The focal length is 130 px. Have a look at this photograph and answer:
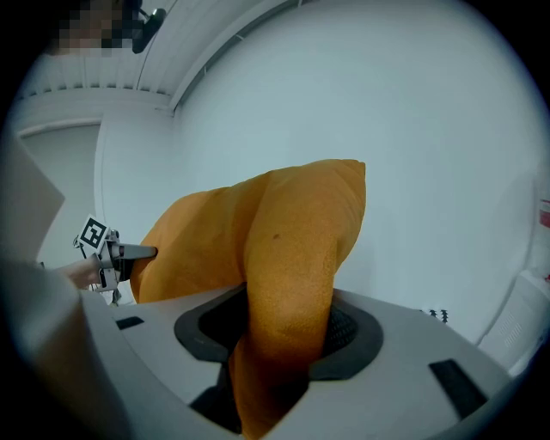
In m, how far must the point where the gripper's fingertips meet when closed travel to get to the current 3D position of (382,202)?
0.526

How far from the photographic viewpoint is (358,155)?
43.3 centimetres

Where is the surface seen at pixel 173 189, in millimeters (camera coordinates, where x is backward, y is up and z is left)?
(-1180, 334, 1134)

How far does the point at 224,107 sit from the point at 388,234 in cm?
134.3

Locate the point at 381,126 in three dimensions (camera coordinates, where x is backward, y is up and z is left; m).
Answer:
(-0.357, 0.364, -0.407)

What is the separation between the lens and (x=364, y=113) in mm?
378

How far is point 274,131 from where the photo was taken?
24.68 inches

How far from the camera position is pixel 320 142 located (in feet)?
1.672

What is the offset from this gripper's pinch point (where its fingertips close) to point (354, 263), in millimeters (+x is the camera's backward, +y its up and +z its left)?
(-395, -137, -347)

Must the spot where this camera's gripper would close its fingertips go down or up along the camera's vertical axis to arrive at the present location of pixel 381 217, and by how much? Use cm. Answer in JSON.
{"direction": "up", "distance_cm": 6.1}

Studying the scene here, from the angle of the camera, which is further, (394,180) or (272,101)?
(272,101)

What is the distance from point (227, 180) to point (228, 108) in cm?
58.4

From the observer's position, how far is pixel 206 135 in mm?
978

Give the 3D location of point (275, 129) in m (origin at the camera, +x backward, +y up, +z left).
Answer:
(-0.621, 0.493, 0.007)

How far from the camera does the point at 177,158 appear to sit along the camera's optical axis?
45.71 inches

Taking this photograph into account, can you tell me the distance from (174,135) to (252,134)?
1.214 meters

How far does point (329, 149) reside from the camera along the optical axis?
1.620 ft

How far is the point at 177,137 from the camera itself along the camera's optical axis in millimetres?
1116

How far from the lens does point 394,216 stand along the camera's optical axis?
0.391 meters

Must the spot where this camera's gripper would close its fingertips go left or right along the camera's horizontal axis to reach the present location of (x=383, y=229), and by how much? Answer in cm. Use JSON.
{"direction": "right", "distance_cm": 42.5}

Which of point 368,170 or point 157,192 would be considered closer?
point 368,170

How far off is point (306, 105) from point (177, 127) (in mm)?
1555

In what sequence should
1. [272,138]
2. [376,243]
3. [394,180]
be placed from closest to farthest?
[394,180], [376,243], [272,138]

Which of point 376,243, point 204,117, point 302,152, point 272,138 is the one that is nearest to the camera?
point 376,243

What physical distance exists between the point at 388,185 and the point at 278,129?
0.591 meters

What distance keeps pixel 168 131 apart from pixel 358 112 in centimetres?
187.7

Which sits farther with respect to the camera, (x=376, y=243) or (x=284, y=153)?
(x=284, y=153)
